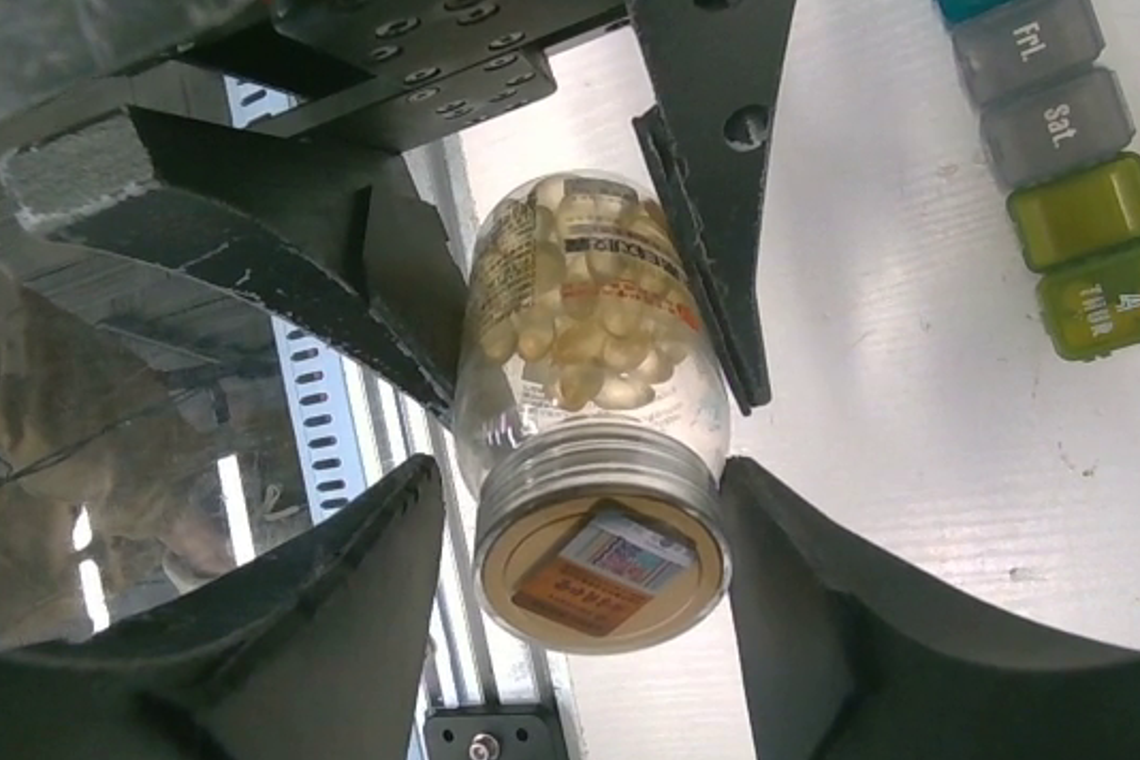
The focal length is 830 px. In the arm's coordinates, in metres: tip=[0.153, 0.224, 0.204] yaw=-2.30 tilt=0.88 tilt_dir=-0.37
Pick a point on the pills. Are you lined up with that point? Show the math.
Pills: pixel (588, 312)
Where the gripper would land if it went straight down: (582, 471)
Offset right in the image ≈ 0.002 m
Offset up in the image ≈ 0.029 m
Image right, in the arm's axes = (cos(yaw), sin(yaw)) = (cos(-2.30), sin(-2.30)) = (-0.666, -0.746)
Image up, in the arm's axes = (-sin(yaw), cos(yaw)) = (0.746, -0.666)
Move = offset right × image right + offset up × image up = 0.002 × (-0.666, -0.746) + 0.029 × (0.746, -0.666) = (0.020, -0.021) m
Goal = tip + move = (0.153, 0.224) + (0.020, -0.021) = (0.173, 0.203) m
Length of the move = √(0.020² + (-0.021)²) = 0.029 m
Lined up (within 0.02 m)? 0.029 ≥ 0.02, so no
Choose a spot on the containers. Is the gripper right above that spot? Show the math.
Containers: pixel (1059, 90)
Where the gripper would land if it went straight down: (582, 471)
Offset right in the image ≈ 0.091 m
Offset up in the image ≈ 0.098 m
Image right, in the arm's axes = (cos(yaw), sin(yaw)) = (cos(-2.30), sin(-2.30)) = (-0.666, -0.746)
Image up, in the arm's axes = (-sin(yaw), cos(yaw)) = (0.746, -0.666)
Move = offset right × image right + offset up × image up = 0.091 × (-0.666, -0.746) + 0.098 × (0.746, -0.666) = (0.013, -0.133) m
Goal = tip + move = (0.153, 0.224) + (0.013, -0.133) = (0.166, 0.091) m
Length of the move = √(0.013² + (-0.133)²) = 0.134 m
Lined up (within 0.02 m)? 0.134 ≥ 0.02, so no
